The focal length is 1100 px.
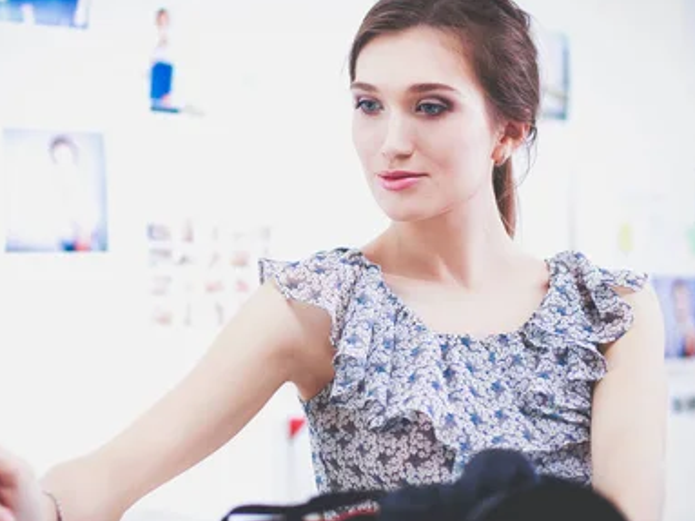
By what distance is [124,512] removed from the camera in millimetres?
1090

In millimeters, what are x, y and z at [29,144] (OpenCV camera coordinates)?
(-606, -222, 2073)

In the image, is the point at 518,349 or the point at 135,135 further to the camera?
the point at 135,135

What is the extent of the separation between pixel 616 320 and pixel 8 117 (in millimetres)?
1251

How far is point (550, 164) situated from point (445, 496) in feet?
7.52

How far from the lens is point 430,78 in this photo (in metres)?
1.31

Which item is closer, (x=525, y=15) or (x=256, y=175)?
(x=525, y=15)

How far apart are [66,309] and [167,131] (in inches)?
16.7

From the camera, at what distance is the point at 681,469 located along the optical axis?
121 inches

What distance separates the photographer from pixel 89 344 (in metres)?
2.14

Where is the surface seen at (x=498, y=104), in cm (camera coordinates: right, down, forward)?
(18, -19, 137)

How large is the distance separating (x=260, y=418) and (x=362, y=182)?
1.94 feet

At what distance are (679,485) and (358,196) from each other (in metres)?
1.29

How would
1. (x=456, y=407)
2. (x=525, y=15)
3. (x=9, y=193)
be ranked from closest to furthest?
(x=456, y=407)
(x=525, y=15)
(x=9, y=193)

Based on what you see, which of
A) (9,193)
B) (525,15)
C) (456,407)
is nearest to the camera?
(456,407)

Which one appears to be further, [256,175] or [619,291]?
[256,175]

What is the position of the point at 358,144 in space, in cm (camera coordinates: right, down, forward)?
(1, -14, 133)

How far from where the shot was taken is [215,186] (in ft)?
7.58

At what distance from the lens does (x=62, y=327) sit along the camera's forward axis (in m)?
2.10

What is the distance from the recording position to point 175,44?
7.43 feet

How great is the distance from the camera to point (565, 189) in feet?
9.59

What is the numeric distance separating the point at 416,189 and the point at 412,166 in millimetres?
30

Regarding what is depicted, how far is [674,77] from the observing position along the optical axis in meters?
3.15
